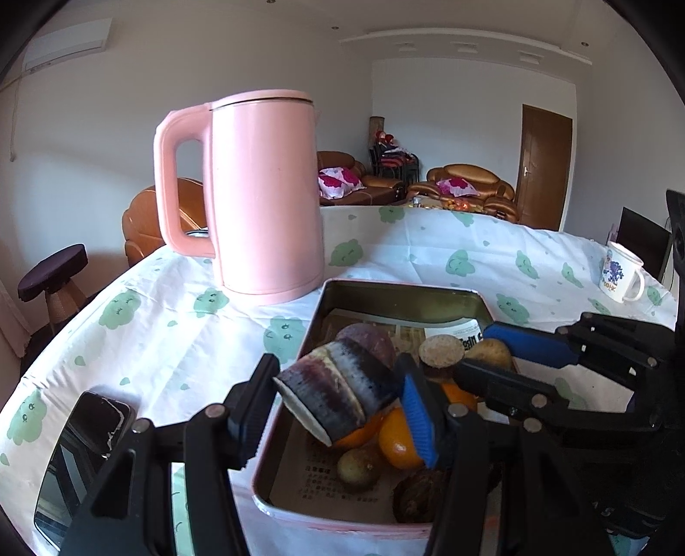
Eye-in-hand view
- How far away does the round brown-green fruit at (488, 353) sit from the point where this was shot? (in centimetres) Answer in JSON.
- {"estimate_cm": 11.6}
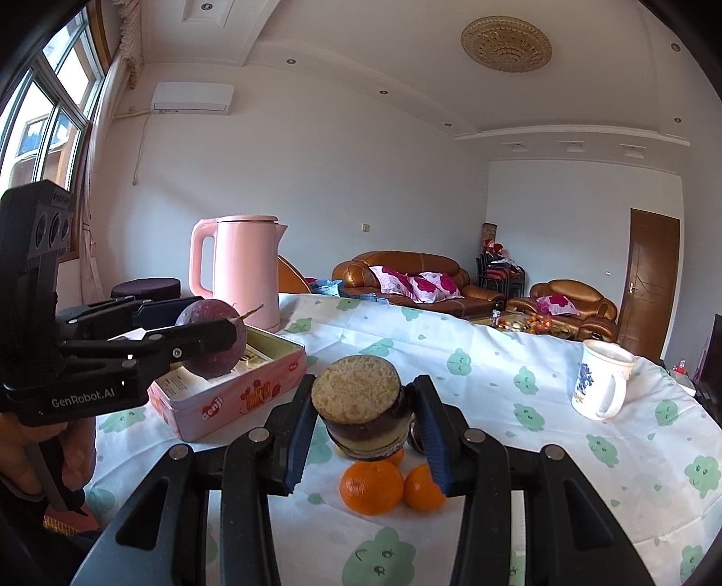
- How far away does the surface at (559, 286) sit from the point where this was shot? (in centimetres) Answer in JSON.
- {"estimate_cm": 312.3}
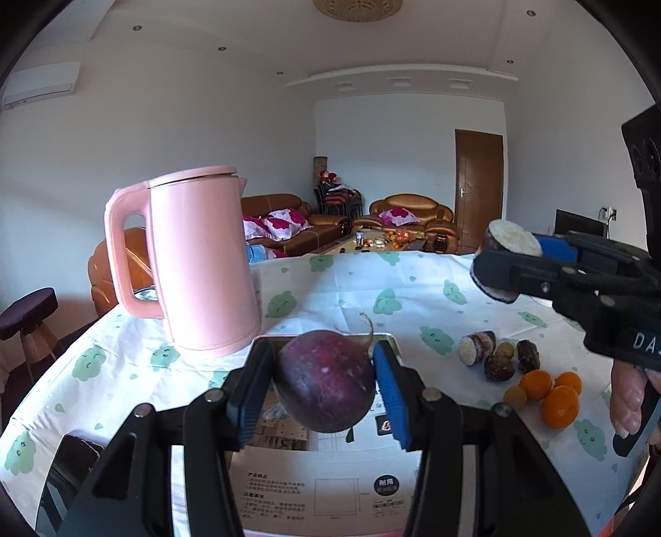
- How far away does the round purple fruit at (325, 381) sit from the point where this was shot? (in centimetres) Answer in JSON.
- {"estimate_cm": 9.6}
